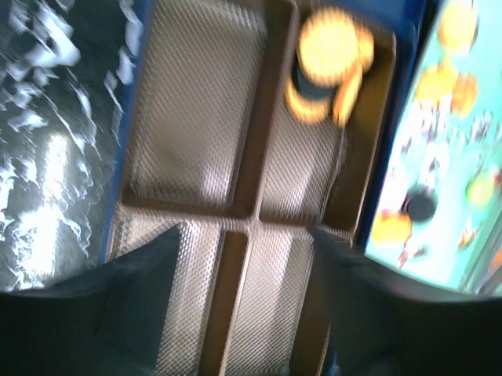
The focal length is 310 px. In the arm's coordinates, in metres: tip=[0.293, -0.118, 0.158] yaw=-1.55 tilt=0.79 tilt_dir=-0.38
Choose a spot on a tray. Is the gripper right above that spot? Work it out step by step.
Tray: at (218, 166)
Where the gripper would land: (196, 191)
Error right in the picture: about 0.019 m
Error up in the picture: about 0.022 m
Picture right, in the arm's axes = (cos(yaw), sin(yaw)) = (cos(-1.55), sin(-1.55)) = (0.021, -1.000)
Picture up, in the arm's axes = (-sin(yaw), cos(yaw)) = (1.000, 0.021)
Move = error right * picture right + error up * picture up = 0.019 * (0.021, -1.000) + 0.022 * (1.000, 0.021) = (0.022, -0.019) m
Goal = tip + move = (0.293, -0.118) + (0.022, -0.019) = (0.315, -0.137) m
Length of the move = sqrt(0.022^2 + (-0.019)^2) = 0.029 m
Lined up (within 0.02 m)? 0.029 >= 0.02, so no
